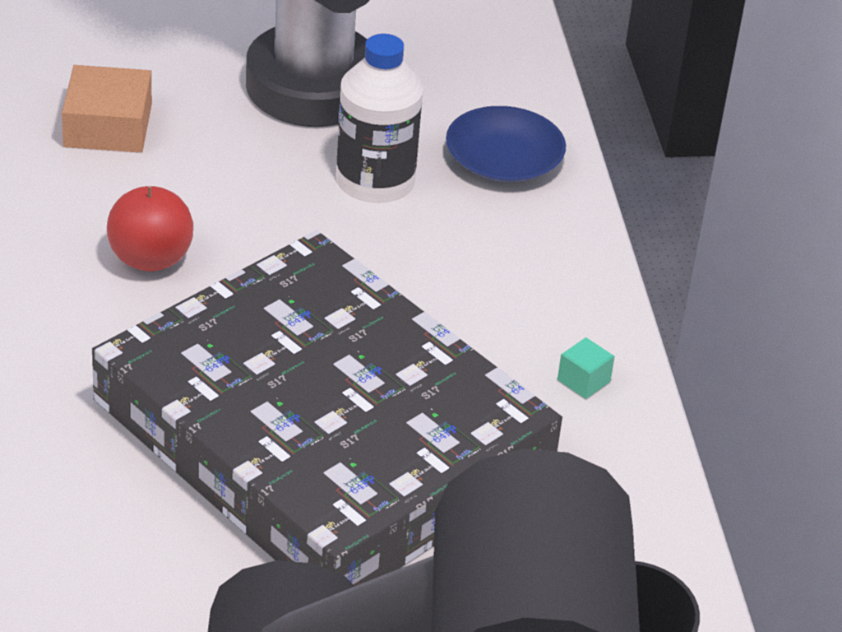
Operator: Measure the width of the bottle from the image.
A. 0.06 m
B. 0.11 m
C. 0.19 m
Robot: A. 0.06 m
Operator: Let me know whether the bowl exceeds 0.06 m in width.
A. No
B. Yes
Robot: B. Yes
Operator: How long do you think the bottle is?
A. 0.14 m
B. 0.09 m
C. 0.21 m
Robot: A. 0.14 m
Operator: How wide is the box at [107, 109], for grasping purposes?
A. 0.07 m
B. 0.27 m
C. 0.14 m
D. 0.52 m
Robot: A. 0.07 m
Operator: How distant is the bowl at [506, 143] from the box at [107, 109]?
A. 0.33 m
B. 0.68 m
C. 0.16 m
Robot: A. 0.33 m
